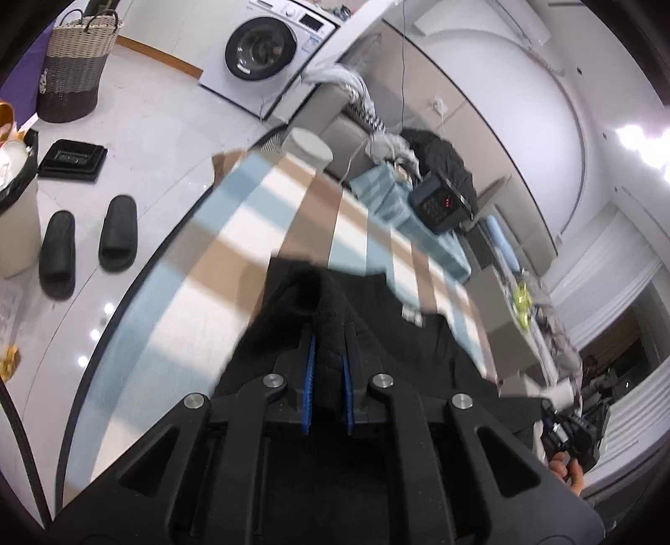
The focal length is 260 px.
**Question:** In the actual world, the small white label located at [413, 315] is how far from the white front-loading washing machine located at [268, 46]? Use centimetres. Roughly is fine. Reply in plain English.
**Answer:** It comes to 187 cm.

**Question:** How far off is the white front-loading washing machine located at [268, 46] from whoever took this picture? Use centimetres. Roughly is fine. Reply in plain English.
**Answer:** It's roughly 126 cm from the lens.

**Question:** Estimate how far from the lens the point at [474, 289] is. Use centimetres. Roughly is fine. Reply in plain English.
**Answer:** The camera is 114 cm from the point at [474, 289].

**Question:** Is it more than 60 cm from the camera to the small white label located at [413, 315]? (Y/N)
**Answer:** N

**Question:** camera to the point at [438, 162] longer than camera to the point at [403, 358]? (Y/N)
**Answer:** Y

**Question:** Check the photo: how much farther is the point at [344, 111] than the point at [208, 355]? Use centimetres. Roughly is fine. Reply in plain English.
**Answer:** About 136 cm.

